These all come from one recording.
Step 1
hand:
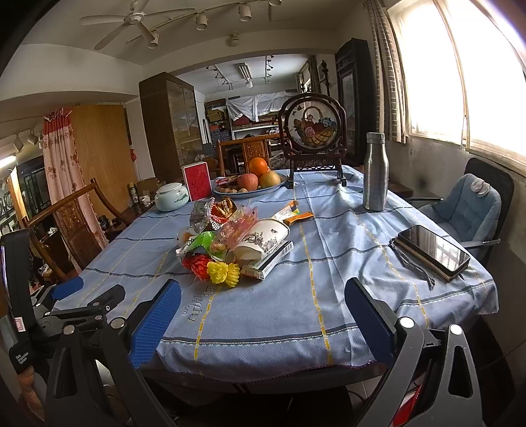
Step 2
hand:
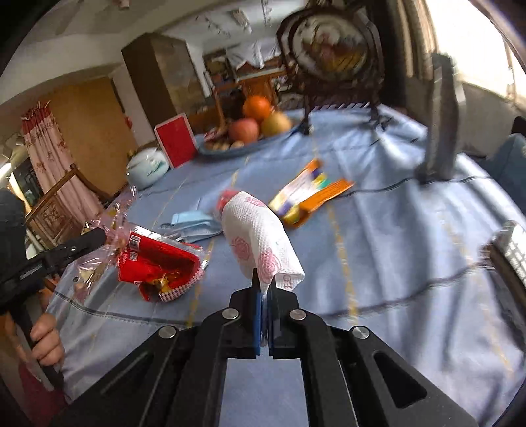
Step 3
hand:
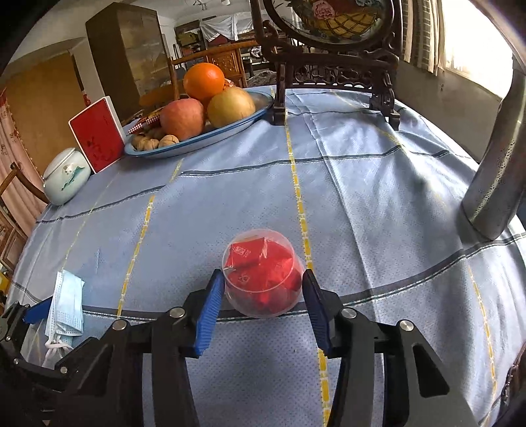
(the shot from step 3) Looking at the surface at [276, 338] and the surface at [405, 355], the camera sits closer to the surface at [405, 355].
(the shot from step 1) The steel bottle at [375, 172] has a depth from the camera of 0.464 metres.
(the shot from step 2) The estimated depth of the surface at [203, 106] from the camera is 2.799 metres.
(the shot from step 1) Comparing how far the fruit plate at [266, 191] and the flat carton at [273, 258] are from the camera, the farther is the fruit plate.
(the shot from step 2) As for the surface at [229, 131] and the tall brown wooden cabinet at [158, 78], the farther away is the tall brown wooden cabinet at [158, 78].
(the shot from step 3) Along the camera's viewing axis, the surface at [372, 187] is 0.183 metres out.
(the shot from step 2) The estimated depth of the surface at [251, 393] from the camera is 0.118 metres.
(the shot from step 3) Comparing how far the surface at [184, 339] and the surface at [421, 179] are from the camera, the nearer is the surface at [184, 339].
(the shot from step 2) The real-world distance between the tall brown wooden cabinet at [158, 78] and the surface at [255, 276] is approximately 2.579 metres.
